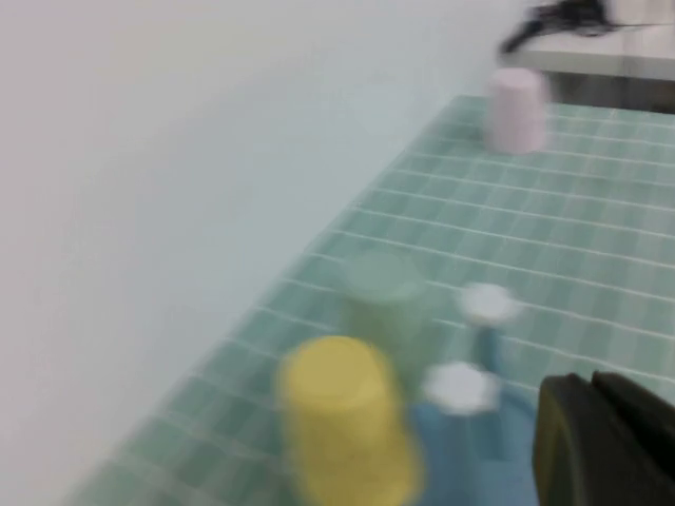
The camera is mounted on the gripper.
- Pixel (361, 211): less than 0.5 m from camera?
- no
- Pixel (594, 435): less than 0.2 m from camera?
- yes
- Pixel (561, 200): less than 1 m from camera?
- yes
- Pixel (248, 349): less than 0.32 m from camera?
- no
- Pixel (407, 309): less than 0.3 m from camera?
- no
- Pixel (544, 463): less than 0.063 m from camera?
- no
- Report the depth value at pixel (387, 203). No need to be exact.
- around 0.71 m
